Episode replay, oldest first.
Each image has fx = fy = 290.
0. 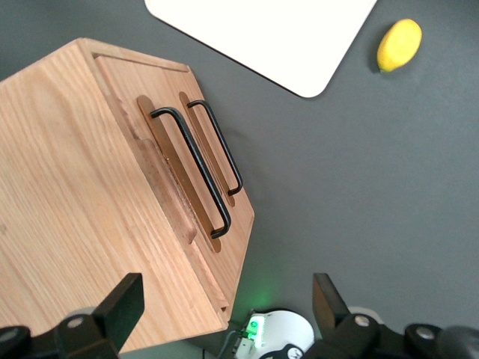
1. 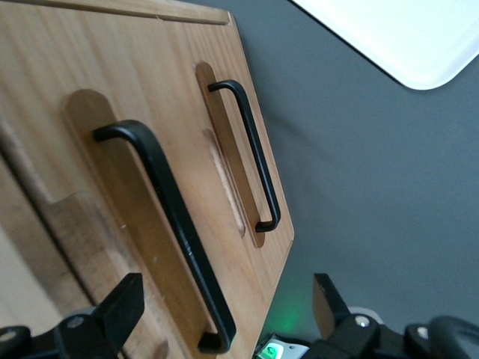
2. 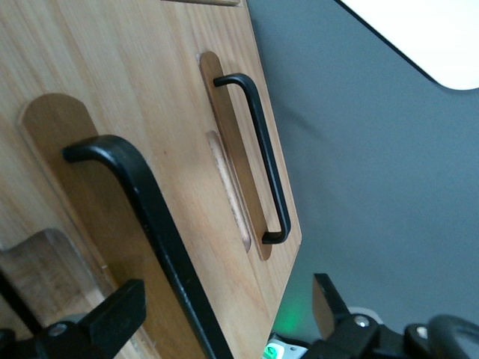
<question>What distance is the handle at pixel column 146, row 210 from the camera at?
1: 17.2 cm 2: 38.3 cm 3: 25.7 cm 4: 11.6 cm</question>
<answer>4</answer>
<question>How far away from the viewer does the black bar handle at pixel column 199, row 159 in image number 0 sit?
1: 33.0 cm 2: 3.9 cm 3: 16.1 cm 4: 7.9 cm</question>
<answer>1</answer>
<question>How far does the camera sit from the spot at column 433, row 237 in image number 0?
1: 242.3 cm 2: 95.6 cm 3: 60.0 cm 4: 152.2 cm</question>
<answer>3</answer>
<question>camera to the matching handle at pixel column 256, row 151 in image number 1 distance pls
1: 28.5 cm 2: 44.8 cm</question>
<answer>1</answer>
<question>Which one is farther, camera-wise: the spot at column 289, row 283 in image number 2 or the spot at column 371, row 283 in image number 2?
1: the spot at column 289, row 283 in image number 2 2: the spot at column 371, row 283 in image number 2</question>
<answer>1</answer>
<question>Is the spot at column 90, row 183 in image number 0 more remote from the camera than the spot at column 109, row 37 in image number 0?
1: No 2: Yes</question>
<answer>1</answer>
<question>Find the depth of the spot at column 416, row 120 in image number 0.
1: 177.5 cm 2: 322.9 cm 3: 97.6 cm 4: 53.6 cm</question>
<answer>4</answer>
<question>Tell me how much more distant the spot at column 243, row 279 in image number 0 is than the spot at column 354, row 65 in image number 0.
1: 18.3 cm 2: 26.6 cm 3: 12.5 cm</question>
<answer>1</answer>
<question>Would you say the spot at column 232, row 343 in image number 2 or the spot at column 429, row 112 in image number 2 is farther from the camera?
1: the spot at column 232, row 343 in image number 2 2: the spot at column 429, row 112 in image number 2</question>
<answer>2</answer>
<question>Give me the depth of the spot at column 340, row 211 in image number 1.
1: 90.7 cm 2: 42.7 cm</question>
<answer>2</answer>
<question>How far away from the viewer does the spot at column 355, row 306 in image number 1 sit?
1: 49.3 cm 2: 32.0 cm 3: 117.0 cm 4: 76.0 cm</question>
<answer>1</answer>
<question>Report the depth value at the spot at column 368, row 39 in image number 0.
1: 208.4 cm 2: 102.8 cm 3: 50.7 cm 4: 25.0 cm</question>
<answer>3</answer>
